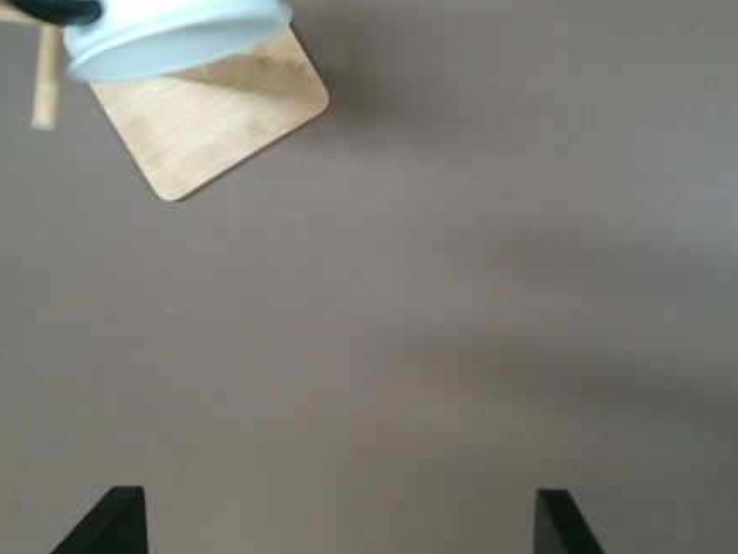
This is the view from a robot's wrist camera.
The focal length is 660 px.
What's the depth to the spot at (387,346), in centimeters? Roughly 55.5 centimeters from the viewpoint.
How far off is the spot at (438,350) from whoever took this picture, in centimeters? The depth is 55.3 centimeters.
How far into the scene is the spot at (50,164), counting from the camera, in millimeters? That's 551 millimeters.
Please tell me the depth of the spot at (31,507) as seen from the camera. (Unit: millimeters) About 597 millimeters.
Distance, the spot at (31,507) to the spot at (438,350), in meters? Somewhere around 0.393 meters.
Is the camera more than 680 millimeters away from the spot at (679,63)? no
